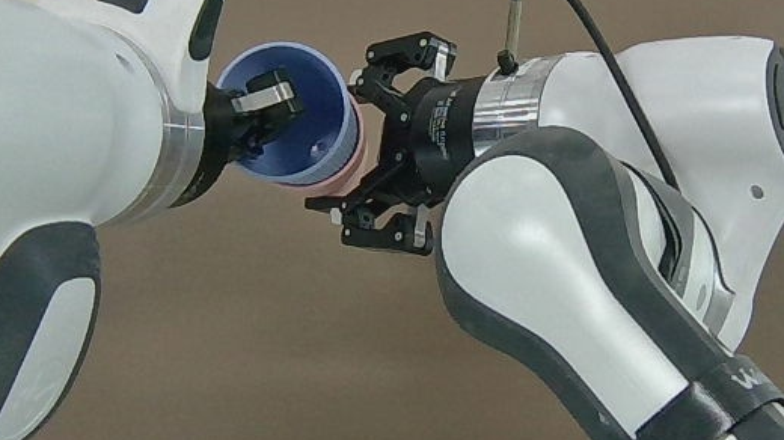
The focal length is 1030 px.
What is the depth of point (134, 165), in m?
0.407
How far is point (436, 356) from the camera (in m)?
0.844
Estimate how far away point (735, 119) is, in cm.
47.9
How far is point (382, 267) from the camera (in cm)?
85.1
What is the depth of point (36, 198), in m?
0.344
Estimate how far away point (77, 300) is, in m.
0.377
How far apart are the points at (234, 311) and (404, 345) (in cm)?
14.3
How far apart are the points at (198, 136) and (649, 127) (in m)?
0.211
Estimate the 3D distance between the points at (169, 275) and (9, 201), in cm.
53.6
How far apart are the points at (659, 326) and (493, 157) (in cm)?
10.6
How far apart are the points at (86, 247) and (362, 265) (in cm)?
47.6
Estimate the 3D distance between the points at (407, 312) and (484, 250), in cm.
43.0
